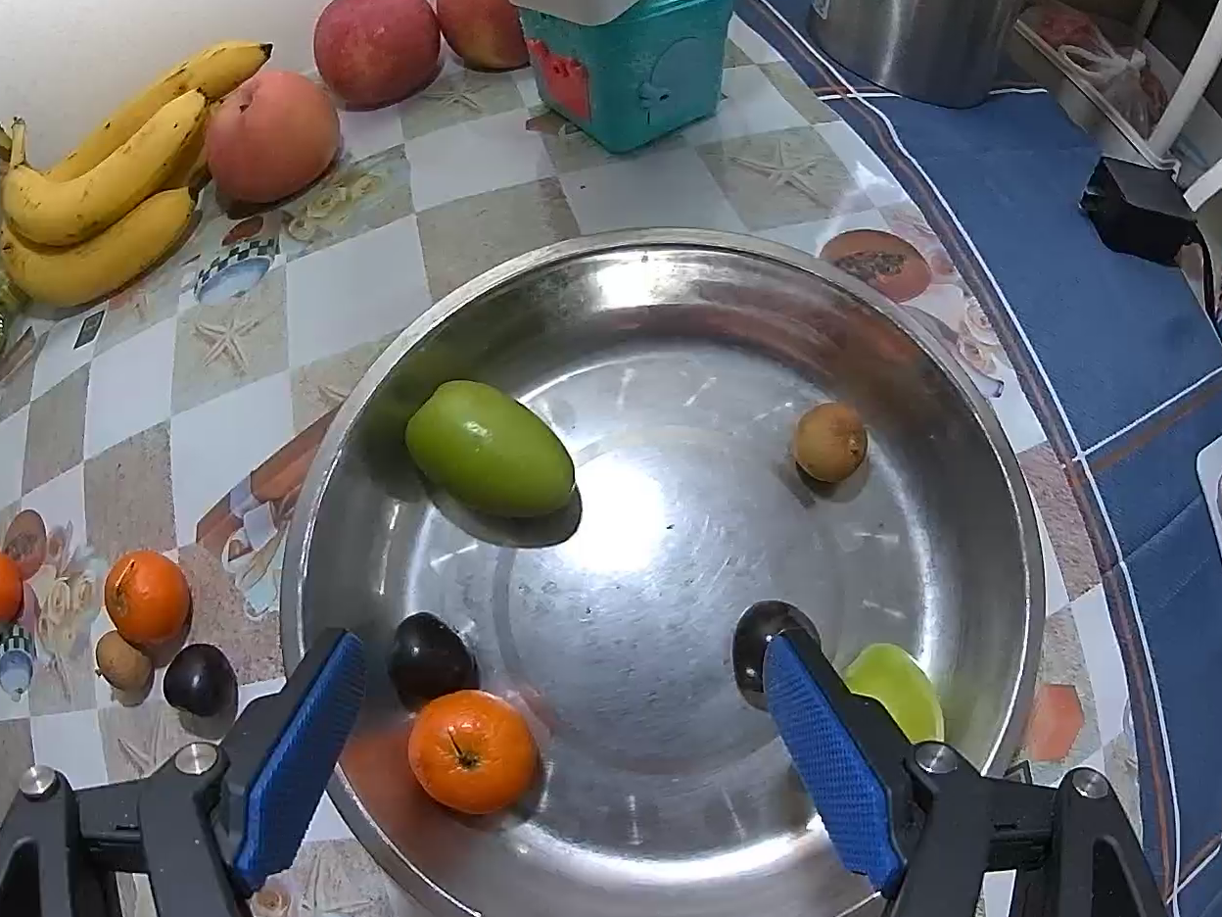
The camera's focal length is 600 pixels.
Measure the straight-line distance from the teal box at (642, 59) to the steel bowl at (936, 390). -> Approx. 168 mm.
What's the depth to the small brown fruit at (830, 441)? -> Approx. 175 mm.
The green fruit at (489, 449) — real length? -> Approx. 56 mm.
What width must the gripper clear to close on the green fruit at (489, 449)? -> Approx. 36 mm.
